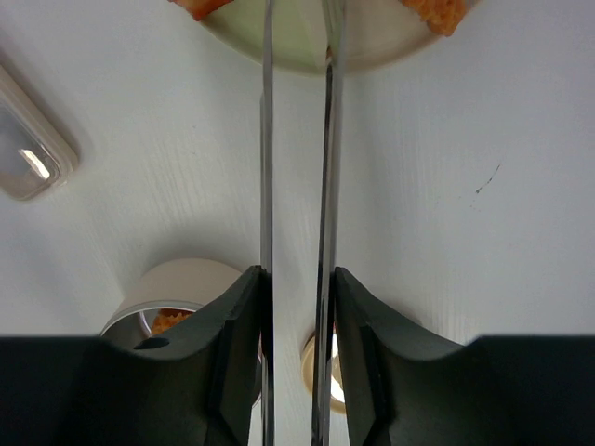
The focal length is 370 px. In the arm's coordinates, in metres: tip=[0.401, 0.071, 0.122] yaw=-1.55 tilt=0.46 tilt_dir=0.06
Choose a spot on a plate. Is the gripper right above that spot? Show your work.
Plate: pixel (385, 32)
Spot straight below the gripper: (301, 190)
Offset right in the image ≈ 0.047 m
Offset up in the image ≈ 0.097 m
Image right, in the arm's axes = (cos(yaw), sin(yaw)) = (cos(-1.55), sin(-1.55)) = (0.021, -1.000)
Image up, in the arm's axes = (-sin(yaw), cos(yaw)) = (1.000, 0.021)
Move = offset right × image right + offset up × image up = 0.047 × (0.021, -1.000) + 0.097 × (1.000, 0.021) = (0.098, -0.045) m
Goal = tip + move = (0.401, 0.071) + (0.098, -0.045) = (0.499, 0.026) m
Length of the move = √(0.098² + (-0.045)²) = 0.108 m
Lined up (within 0.02 m)? 0.108 ≥ 0.02, so no
